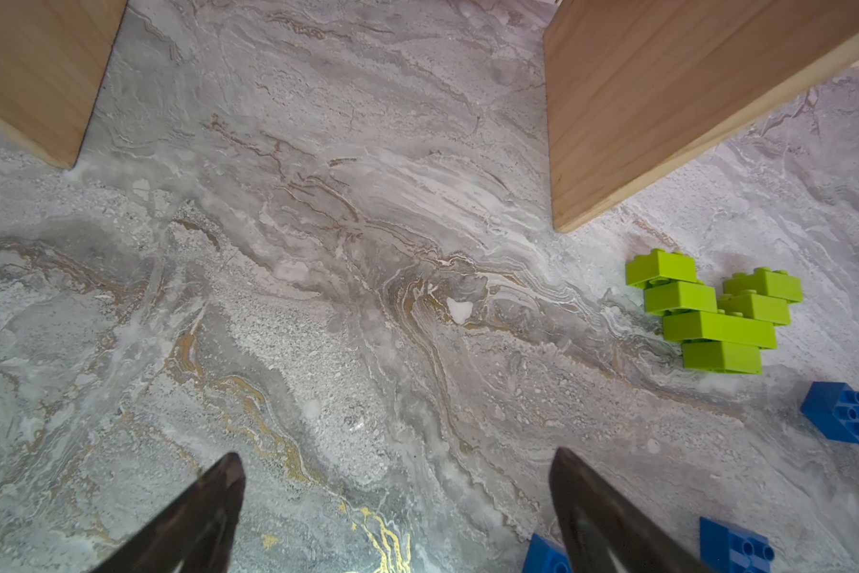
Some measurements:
[request] Before grasping the blue brick at pixel column 735, row 550, what lateral and vertical alignment move is needed? No need to be exact.
[reply] Move the gripper 231 mm to the right and 165 mm down.
[request] how far till the fingertips are even with the small square green brick at pixel column 662, row 266
No need to be exact.
[reply] Roughly 165 mm ahead of the tips.
[request] Is the small square green brick at pixel column 662, row 266 right of the gripper or left of it?
[reply] Right!
[request] Say whether the arm needs to shift left or right to align with the long green brick at pixel column 687, row 326.
[reply] Hmm, right.
[request] How far must you still advance to be level with the long green brick at pixel column 687, row 326? No need to be exact.
[reply] 148 mm from the fingertips.
[request] Robot self-check: advance 110 mm in gripper direction; still short of the blue brick at pixel column 735, row 550? Return a boolean.
[reply] False
